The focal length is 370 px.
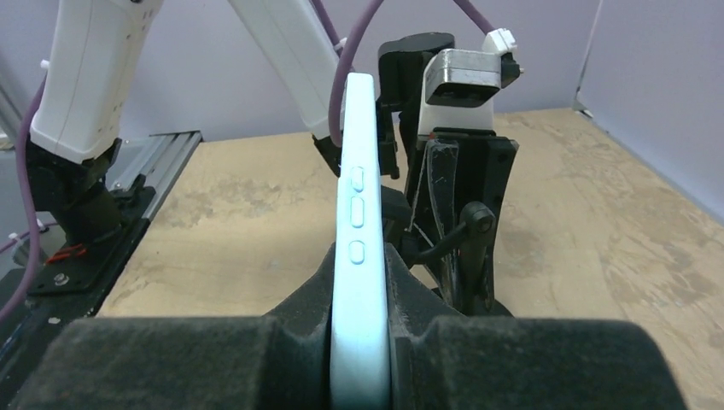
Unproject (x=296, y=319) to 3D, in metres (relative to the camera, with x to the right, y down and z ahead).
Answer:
(-0.015, 0.022, 0.076)

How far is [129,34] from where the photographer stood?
309 millimetres

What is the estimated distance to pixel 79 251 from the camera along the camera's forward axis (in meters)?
0.442

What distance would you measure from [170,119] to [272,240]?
1.341ft

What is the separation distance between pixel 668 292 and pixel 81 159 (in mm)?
601

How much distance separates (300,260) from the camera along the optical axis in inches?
16.82

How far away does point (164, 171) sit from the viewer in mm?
606

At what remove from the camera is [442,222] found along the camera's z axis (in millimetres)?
272

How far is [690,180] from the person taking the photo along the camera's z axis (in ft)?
1.615

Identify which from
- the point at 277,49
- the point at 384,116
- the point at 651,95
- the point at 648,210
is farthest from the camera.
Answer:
the point at 651,95

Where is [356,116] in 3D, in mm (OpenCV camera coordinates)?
(-4, -33, 129)

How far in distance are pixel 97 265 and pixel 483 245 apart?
17.03 inches

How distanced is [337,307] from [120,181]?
0.632 meters

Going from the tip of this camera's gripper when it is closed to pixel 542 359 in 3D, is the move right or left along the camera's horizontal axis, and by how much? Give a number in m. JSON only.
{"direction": "right", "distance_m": 0.017}

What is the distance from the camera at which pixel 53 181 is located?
379mm

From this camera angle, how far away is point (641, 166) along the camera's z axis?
530 mm

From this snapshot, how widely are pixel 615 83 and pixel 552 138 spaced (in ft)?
0.483

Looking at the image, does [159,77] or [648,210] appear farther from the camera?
[159,77]

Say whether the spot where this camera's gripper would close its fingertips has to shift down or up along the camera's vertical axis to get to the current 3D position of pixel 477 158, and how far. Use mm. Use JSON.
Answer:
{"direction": "up", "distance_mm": 55}

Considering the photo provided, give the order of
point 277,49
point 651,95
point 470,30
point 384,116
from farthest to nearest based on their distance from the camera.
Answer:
point 470,30 → point 651,95 → point 384,116 → point 277,49

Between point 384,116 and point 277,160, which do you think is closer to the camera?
point 384,116

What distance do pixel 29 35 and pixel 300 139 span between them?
17.83 inches

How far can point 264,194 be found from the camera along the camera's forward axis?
1.766ft

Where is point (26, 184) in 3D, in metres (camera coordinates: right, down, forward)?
(-0.354, -0.028, 0.378)

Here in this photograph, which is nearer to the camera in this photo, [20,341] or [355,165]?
[355,165]

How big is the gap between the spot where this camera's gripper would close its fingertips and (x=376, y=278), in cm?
6.3

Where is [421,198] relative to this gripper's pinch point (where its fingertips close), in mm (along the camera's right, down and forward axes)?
(43, -25, 144)
